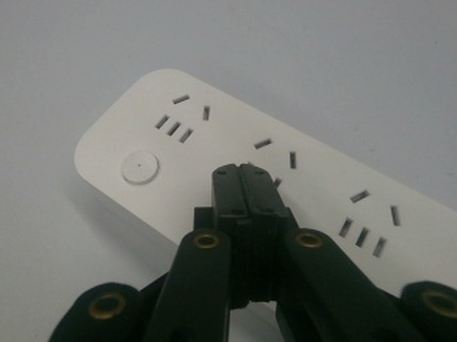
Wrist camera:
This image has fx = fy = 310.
Could you work out the distance between the round button at (140, 168) and the power strip at (202, 143)?
1) 2.7 centimeters 2) 4.6 centimeters

1)

What gripper opening do I need for the round button at (140, 168)?

1.4 centimeters

What's the distance from my viewpoint to the round button at (140, 168)?
1) 38.9 centimeters 2) 21.7 centimeters 3) 6.8 centimeters 4) 12.2 centimeters

4)

